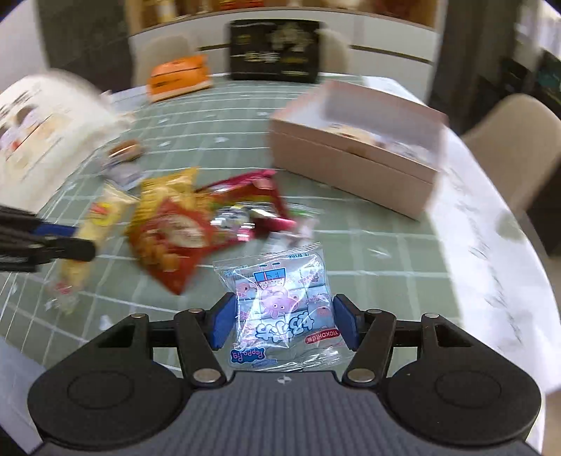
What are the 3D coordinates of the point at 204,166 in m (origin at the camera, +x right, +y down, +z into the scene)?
(-0.106, -0.095, 0.331)

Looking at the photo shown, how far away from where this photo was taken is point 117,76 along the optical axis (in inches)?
45.47

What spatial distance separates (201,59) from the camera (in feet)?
1.624

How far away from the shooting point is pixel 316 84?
0.540 metres

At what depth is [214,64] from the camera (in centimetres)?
110.6

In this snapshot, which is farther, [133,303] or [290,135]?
[290,135]

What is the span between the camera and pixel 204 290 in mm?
218

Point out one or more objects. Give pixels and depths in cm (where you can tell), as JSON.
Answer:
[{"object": "clear Peppa Pig snack pack", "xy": [284, 309]}, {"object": "pink-red bag", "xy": [252, 200], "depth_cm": 26.5}, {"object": "open pink box", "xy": [354, 154], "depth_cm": 25.5}, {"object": "red bag", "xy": [172, 239], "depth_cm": 21.9}, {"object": "yellow bag", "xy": [168, 189]}, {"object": "white cloth bag", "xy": [42, 126]}]

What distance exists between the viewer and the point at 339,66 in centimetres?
77.2

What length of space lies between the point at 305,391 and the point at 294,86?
60.4 centimetres

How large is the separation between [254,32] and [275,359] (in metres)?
0.654

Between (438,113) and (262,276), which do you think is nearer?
(262,276)

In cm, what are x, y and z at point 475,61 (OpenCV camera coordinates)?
(210.3, -193.0, 177.2)

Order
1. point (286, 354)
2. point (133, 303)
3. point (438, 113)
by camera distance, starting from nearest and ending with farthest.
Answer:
point (286, 354) < point (133, 303) < point (438, 113)

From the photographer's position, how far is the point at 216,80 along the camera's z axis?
22.96 inches

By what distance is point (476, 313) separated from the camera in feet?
0.634

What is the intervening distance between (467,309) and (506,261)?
91 mm
